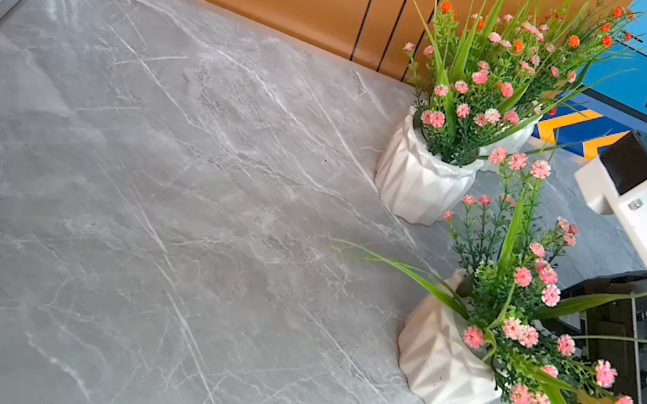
the surface at 12,137 distance from lens (inches): 15
the white faceted pot @ 440,357 depth from viewpoint (inches): 12
distance between the white faceted pot @ 440,357 and the surface at 194,360 (inches): 7
camera-to-surface at 386,81 distance (inches): 21
the surface at 129,283 depth (inches): 13
distance from camera to the surface at 194,360 (inches): 12
which farther the surface at 281,324 vs the surface at 266,155: surface at 266,155
